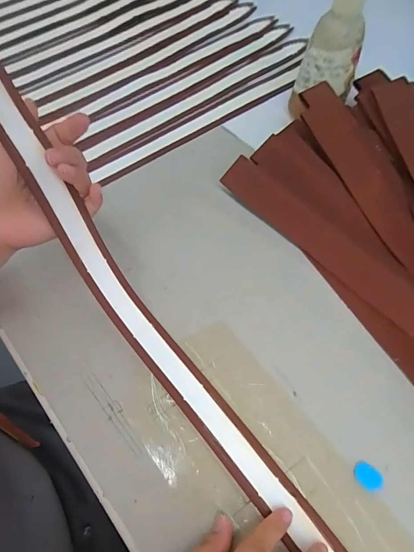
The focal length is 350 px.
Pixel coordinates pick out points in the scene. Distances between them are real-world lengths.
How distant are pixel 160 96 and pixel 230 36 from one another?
176 millimetres

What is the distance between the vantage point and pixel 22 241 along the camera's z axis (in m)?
0.303

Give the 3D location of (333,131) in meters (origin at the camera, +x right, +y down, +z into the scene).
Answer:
(0.133, -0.145, 0.452)

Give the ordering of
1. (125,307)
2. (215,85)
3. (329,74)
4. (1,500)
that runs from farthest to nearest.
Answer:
(215,85) > (329,74) > (125,307) > (1,500)

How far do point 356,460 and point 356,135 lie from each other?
0.343m

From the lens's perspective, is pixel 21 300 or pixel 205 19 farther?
pixel 205 19

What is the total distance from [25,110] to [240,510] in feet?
1.219

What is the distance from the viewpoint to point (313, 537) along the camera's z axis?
0.242m

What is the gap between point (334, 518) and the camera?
253mm

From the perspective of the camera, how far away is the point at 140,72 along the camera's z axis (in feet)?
1.892

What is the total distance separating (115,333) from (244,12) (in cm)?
57.6

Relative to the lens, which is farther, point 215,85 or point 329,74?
point 215,85

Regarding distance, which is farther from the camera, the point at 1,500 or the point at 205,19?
the point at 205,19

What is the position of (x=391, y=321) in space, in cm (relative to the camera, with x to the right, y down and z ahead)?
(17.6, 5.3, 36.3)

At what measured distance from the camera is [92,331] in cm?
33.9

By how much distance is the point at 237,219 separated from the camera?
42.0cm

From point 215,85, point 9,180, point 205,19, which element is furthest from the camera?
point 205,19

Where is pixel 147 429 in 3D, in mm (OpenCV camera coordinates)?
(-54, 140, 287)

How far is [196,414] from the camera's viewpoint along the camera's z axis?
0.293 metres

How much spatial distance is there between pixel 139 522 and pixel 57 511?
71 millimetres

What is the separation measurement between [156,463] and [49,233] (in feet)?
0.744

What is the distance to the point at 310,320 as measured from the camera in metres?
0.350

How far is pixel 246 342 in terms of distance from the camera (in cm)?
34.1
